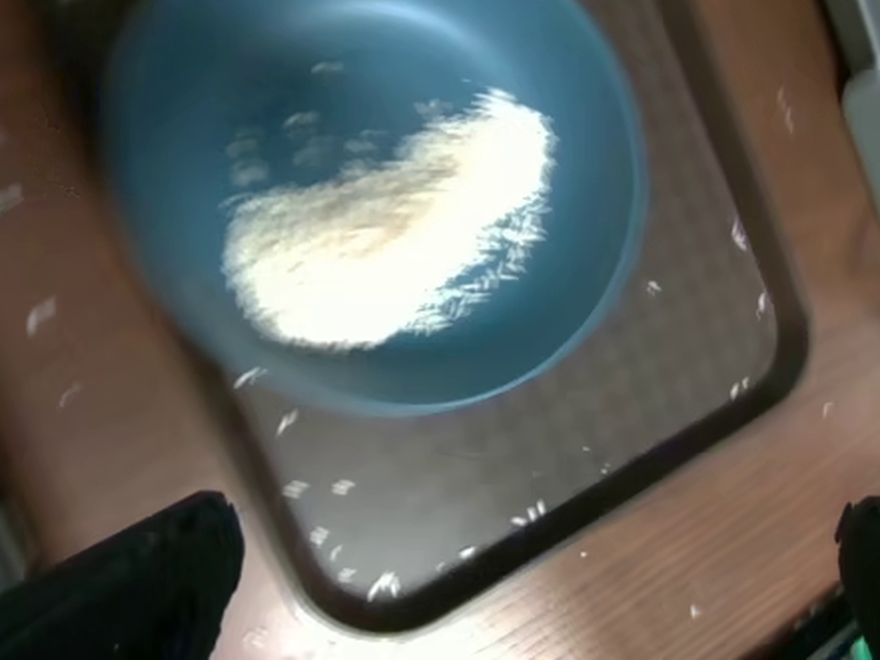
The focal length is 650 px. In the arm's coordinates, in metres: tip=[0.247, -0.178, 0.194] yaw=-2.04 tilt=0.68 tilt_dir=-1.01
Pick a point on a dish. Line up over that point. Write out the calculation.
Dish: pixel (555, 122)
Where the gripper would land: (354, 429)
Error right in the picture ≈ 0.085 m
Error up in the picture ≈ 0.143 m
Picture right, in the arm's axes = (cos(yaw), sin(yaw)) = (cos(-2.04), sin(-2.04)) = (-0.452, -0.892)
Picture up, in the arm's axes = (-sin(yaw), cos(yaw)) = (0.892, -0.452)
Move = error right · picture right + error up · picture up = 0.085 · (-0.452, -0.892) + 0.143 · (0.892, -0.452) = (0.089, -0.140) m
Goal = tip + move = (0.247, -0.178) + (0.089, -0.140) = (0.336, -0.318) m
Length of the move = √(0.089² + (-0.140)²) = 0.166 m
Lined up already (within 0.02 m)? 0.166 ≥ 0.02, so no
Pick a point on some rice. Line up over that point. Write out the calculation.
Rice: pixel (386, 222)
Where the gripper would land: (354, 429)
Error right in the picture ≈ 0.010 m
Error up in the picture ≈ 0.091 m
Picture right, in the arm's axes = (cos(yaw), sin(yaw)) = (cos(-2.04), sin(-2.04)) = (-0.452, -0.892)
Picture up, in the arm's axes = (-sin(yaw), cos(yaw)) = (0.892, -0.452)
Move = error right · picture right + error up · picture up = 0.010 · (-0.452, -0.892) + 0.091 · (0.892, -0.452) = (0.077, -0.050) m
Goal = tip + move = (0.247, -0.178) + (0.077, -0.050) = (0.324, -0.228) m
Length of the move = √(0.077² + (-0.050)²) = 0.092 m
Lined up already (within 0.02 m)? 0.092 ≥ 0.02, so no
